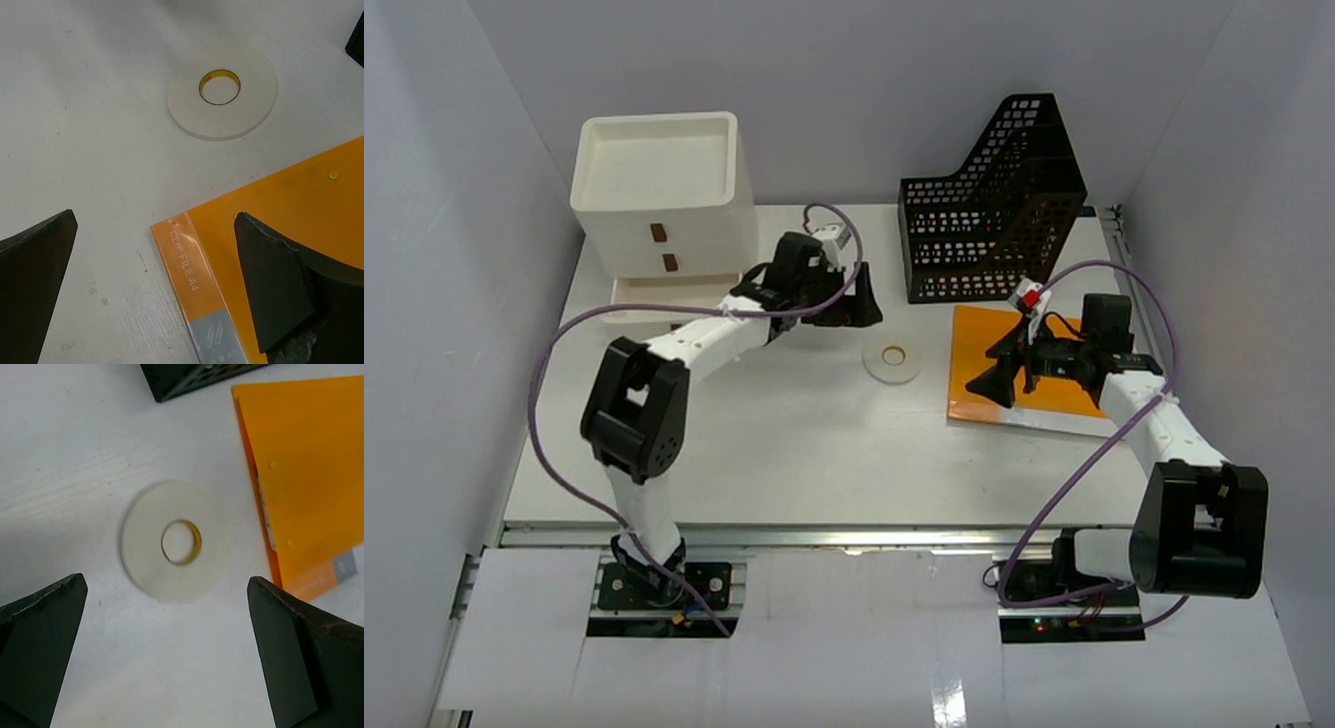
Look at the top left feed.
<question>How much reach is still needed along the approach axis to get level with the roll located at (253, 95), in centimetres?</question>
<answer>About 17.5 centimetres along the axis.</answer>
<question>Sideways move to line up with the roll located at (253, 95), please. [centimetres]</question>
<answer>9.1 centimetres right.</answer>
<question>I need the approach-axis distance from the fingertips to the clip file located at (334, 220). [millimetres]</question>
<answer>Approx. 50 millimetres.</answer>
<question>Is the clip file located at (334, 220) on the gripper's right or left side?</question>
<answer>Right, judging by the image.</answer>
